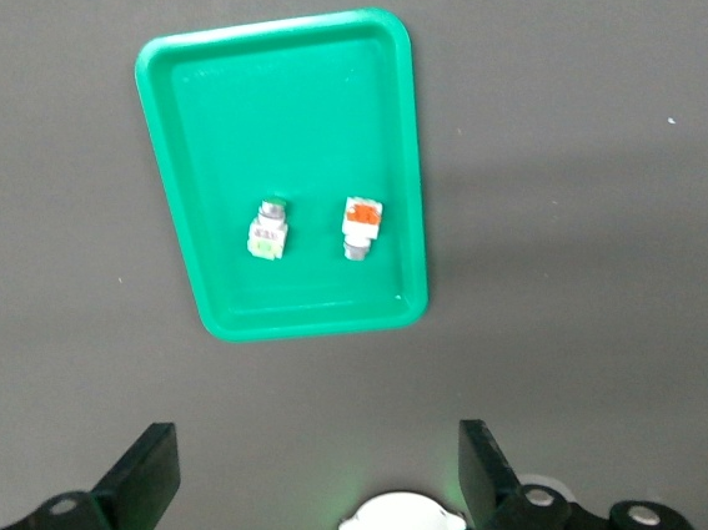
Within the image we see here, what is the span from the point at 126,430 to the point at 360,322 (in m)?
0.382

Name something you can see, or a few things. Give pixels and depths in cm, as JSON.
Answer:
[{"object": "green tray", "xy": [309, 77], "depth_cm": 48.5}]

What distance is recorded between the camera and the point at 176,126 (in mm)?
500

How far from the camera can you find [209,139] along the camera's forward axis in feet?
1.676

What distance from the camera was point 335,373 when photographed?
62.3 centimetres

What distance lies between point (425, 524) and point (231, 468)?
0.285 meters

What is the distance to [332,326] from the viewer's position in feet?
1.855

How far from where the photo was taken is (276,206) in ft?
1.683

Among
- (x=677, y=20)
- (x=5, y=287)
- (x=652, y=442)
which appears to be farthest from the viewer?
(x=652, y=442)

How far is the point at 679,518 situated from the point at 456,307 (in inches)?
19.20

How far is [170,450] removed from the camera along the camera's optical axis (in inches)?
5.70

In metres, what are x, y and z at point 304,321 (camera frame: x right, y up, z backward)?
(-0.059, -0.067, -0.573)

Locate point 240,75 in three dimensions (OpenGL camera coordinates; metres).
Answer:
(-0.114, 0.190, -0.485)

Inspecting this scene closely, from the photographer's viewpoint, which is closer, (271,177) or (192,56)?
(192,56)

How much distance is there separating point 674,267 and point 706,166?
11.6cm

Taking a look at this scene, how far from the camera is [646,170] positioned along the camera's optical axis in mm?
511

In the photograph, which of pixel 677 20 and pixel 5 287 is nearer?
pixel 677 20

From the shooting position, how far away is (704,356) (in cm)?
59.8
